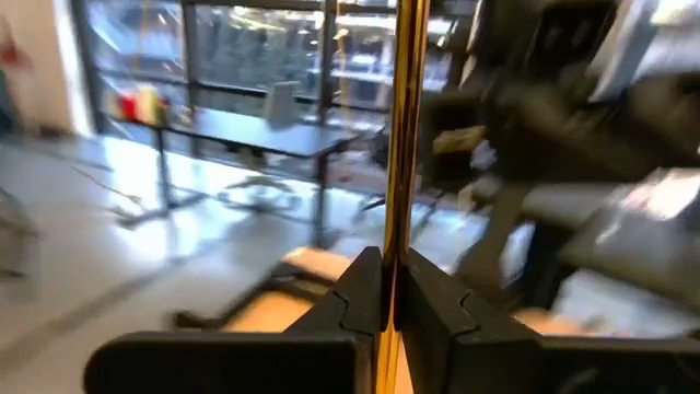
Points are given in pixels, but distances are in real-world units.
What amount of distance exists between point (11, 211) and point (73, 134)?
3242mm

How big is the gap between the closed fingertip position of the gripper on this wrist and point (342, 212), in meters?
2.940

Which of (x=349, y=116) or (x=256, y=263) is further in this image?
(x=349, y=116)

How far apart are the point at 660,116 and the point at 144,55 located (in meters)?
4.640

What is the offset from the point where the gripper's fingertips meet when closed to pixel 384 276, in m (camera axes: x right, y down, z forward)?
(-0.002, 0.000, -0.019)

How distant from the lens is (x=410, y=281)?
8.3 centimetres

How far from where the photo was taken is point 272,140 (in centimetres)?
217.8

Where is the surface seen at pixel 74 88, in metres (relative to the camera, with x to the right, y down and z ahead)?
(-3.228, -1.302, 4.060)

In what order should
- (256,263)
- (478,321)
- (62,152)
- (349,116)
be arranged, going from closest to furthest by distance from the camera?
(478,321) → (256,263) → (349,116) → (62,152)

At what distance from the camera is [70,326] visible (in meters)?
1.631

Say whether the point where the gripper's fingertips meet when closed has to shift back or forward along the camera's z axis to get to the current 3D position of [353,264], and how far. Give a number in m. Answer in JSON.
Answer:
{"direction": "back", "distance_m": 0.019}

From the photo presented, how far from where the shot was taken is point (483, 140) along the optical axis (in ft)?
0.728

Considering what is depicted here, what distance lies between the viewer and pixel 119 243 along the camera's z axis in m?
2.334

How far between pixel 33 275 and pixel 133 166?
76.14 inches

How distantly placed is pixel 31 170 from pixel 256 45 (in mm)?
2408

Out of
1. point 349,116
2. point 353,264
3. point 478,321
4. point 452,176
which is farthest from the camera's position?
point 349,116

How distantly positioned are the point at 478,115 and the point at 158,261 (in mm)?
2424

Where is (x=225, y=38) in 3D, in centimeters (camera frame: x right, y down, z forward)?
(-126.2, -159.9, 348.2)

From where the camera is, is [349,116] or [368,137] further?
[349,116]

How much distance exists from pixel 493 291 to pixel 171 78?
4218 millimetres

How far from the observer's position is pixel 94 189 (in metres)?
3.054

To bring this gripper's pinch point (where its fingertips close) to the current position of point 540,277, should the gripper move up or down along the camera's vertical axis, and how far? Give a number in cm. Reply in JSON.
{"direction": "down", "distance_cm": 16.6}

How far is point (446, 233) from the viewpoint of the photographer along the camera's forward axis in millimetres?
2855

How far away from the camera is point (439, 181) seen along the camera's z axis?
0.754ft

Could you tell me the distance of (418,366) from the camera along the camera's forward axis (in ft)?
0.253

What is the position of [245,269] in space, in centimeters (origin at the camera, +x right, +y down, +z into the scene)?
(-68.0, 43.7, 223.0)
